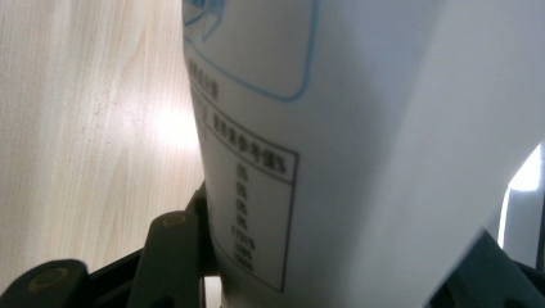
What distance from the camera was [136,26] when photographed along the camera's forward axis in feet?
0.628

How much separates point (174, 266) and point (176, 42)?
23.3cm

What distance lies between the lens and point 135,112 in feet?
0.642

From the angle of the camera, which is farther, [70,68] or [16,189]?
[70,68]

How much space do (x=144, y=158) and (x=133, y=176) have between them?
18 mm

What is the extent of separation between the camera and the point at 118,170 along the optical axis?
7.18 inches

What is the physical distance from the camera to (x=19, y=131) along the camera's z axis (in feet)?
0.389

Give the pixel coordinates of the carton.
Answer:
(359,148)

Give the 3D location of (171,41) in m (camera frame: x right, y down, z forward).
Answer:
(-0.086, -0.096, 0.238)

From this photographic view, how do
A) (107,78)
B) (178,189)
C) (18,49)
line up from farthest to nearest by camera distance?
(178,189)
(107,78)
(18,49)

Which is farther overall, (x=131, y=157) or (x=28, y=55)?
(x=131, y=157)

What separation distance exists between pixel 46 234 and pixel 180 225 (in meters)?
0.104

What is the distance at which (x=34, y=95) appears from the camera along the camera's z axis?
0.123 metres

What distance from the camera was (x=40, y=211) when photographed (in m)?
0.130

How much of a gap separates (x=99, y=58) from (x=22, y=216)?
0.300 feet

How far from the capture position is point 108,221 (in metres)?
0.175

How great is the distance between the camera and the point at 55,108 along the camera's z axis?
5.29 inches

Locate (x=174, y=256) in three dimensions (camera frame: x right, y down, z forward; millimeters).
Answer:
(-22, 23, 63)
